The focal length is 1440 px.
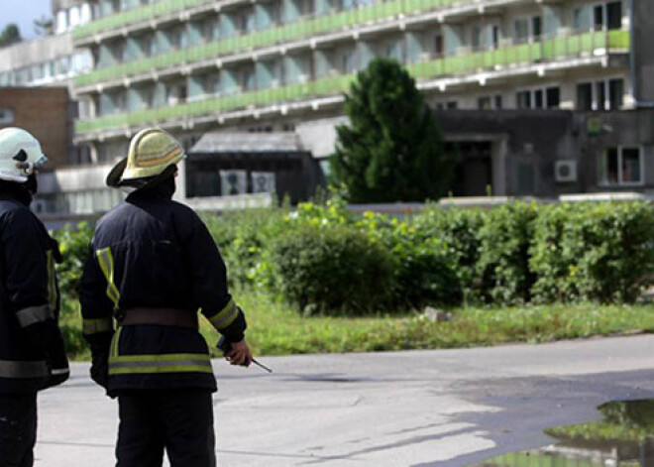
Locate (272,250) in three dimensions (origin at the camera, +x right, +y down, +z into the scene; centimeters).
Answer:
(-82, 26, 2189)

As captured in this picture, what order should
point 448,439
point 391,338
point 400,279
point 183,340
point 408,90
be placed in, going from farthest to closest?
point 408,90
point 400,279
point 391,338
point 448,439
point 183,340

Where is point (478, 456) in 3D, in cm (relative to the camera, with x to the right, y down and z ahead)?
(99, 147, 946)

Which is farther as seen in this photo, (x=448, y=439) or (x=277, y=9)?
(x=277, y=9)

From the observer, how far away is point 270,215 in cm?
2623

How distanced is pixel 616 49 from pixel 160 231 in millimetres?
50733

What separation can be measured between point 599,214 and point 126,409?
15.1 meters

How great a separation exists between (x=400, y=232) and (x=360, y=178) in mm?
28956

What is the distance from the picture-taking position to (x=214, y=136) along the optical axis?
61312 mm

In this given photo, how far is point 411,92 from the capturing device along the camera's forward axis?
52.4m

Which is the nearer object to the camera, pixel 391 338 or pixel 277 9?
pixel 391 338

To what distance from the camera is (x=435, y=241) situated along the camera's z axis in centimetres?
2247

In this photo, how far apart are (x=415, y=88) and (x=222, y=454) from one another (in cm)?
4371

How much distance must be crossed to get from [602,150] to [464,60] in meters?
9.27

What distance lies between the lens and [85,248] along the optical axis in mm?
23828

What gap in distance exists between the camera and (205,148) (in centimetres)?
5988

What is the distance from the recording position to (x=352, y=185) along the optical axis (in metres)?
51.3

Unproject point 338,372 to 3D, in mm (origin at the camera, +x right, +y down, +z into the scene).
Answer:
(116, 1414, 14664)

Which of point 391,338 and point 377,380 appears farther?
point 391,338

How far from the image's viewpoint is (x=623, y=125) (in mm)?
55375

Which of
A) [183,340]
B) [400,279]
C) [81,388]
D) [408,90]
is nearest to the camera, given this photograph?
[183,340]

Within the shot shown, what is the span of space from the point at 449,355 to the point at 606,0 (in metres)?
43.1

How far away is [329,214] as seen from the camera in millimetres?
23547
